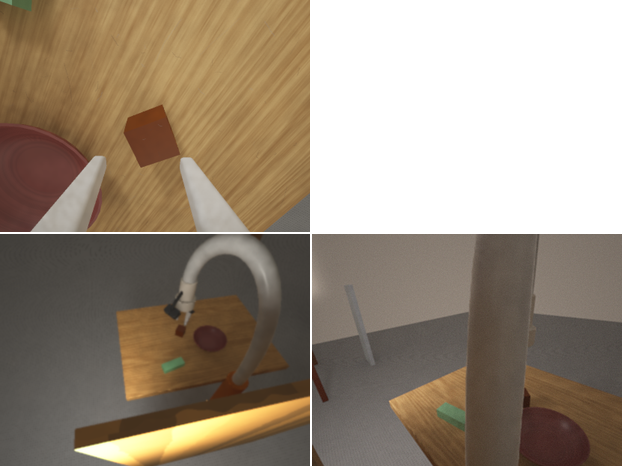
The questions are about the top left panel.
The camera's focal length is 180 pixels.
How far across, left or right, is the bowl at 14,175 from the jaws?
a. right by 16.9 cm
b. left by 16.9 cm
b

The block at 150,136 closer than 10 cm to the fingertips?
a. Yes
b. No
a

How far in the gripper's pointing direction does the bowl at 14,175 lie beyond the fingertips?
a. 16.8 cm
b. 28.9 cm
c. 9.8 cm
c

